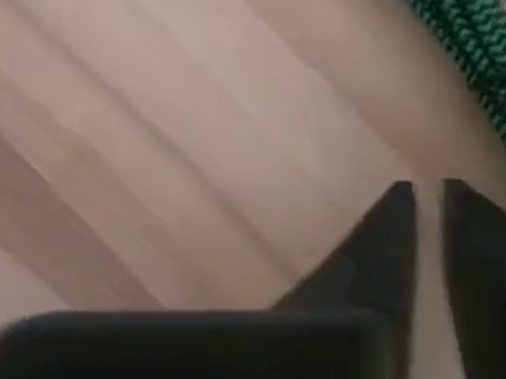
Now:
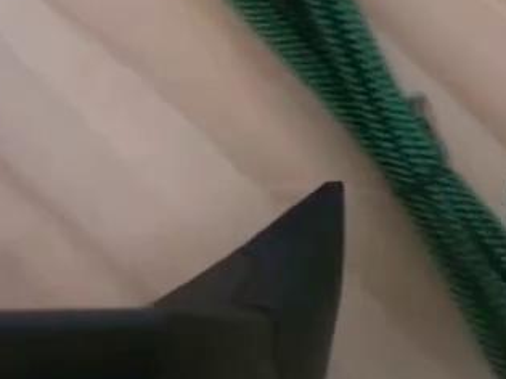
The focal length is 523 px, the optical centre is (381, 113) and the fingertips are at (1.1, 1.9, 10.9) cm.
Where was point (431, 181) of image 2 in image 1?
out of view
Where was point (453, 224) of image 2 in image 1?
out of view
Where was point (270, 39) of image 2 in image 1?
out of view
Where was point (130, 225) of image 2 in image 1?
[202, 122]
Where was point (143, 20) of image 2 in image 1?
out of view
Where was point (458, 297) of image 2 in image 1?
out of view
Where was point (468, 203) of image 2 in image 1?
out of view
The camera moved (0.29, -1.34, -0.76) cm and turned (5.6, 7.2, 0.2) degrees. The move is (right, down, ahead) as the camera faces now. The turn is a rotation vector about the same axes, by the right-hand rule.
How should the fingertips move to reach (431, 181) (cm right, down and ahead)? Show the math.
In image 1: out of view, so can't triangulate
Depth by eye ≈ 12.5 cm
Right of the camera = (x − centre x) × depth ÷ focal length = (431 − 381) × 12.5 ÷ 523 = 1.2 cm
Down from the camera = (y − centre y) × depth ÷ focal length = (181 − 113) × 12.5 ÷ 523 = 1.6 cm
Offset = (right, down, depth) − fingertips = (1.2, 1.6, 12.5) − (1.1, 1.9, 10.9) = (0.1, -0.3, 1.6) cm
Between the fingers? no
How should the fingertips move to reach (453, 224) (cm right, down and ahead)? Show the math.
In image 1: out of view, so can't triangulate
Depth by eye ≈ 12.5 cm
Right of the camera = (x − centre x) × depth ÷ focal length = (453 − 381) × 12.5 ÷ 523 = 1.7 cm
Down from the camera = (y − centre y) × depth ÷ focal length = (224 − 113) × 12.5 ÷ 523 = 2.7 cm
Offset = (right, down, depth) − fingertips = (1.7, 2.7, 12.5) − (1.1, 1.9, 10.9) = (0.6, 0.8, 1.6) cm
Between the fingers? maybe
